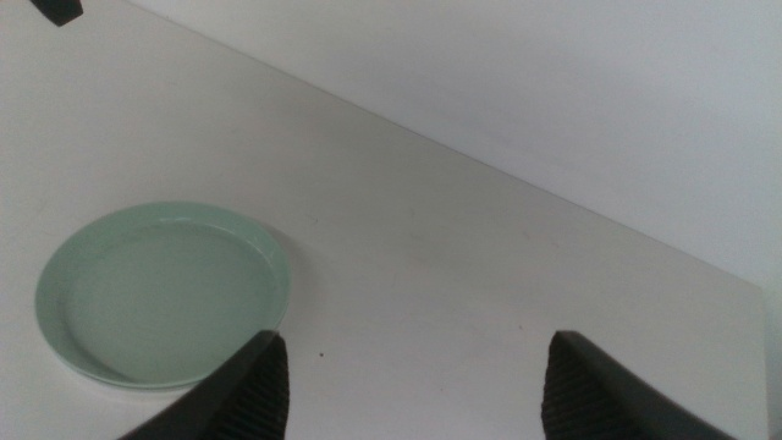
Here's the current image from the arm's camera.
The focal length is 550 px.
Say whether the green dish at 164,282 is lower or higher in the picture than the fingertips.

higher

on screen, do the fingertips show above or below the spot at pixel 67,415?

above

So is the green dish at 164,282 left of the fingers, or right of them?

left

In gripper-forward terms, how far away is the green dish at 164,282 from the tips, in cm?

31.6

